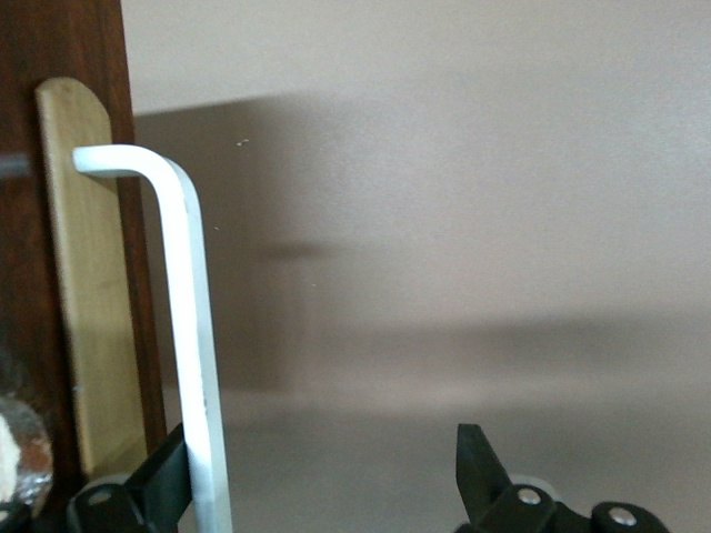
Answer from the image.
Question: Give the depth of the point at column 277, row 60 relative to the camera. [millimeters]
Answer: Approx. 259 millimeters

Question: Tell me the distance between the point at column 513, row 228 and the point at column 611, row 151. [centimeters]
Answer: Approx. 6.8 centimeters

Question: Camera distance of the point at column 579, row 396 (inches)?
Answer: Approx. 9.9 inches

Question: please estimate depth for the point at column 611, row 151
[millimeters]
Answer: Approx. 240 millimeters

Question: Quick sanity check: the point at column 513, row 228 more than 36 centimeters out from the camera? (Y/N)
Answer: N

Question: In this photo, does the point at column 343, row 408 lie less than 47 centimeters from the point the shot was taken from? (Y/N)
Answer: Y

